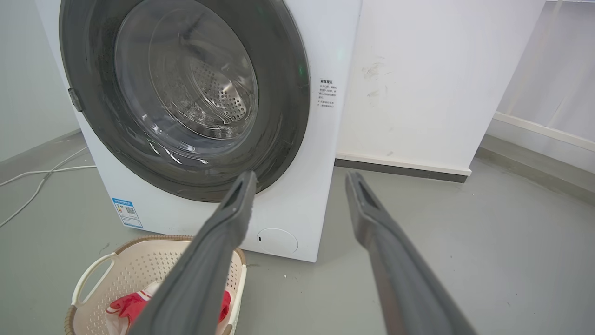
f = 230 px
**Question:** distance from camera to point column 274, row 19?
**Answer:** approximately 32.6 centimeters

**Question:** From the camera, how far is point column 119, row 43?
**Answer:** approximately 43.5 centimeters

**Question:** Farther one, point column 94, row 49 or point column 47, row 269?
**Answer:** point column 47, row 269

**Question:** Need the camera-distance difference: point column 544, row 129 minus point column 106, row 105.
**Answer:** approximately 73.7 centimeters

**Question:** In this picture, how far from the camera is point column 54, row 304?
**Answer:** approximately 53.3 centimeters

**Question:** Can you measure point column 54, row 304 to point column 119, row 43?
**Answer:** approximately 64.1 centimeters

**Question:** Can you measure point column 274, row 19 to point column 47, row 269?
**Answer:** approximately 87.7 centimeters

